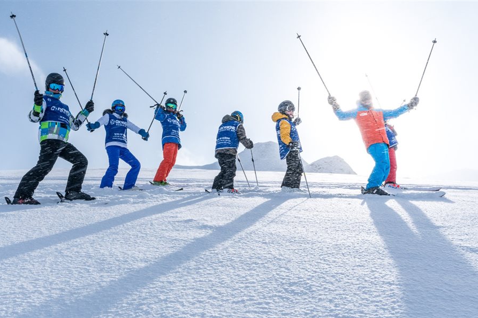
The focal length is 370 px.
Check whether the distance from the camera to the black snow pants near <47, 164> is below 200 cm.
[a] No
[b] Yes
a

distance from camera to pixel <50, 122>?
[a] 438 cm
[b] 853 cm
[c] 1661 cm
a

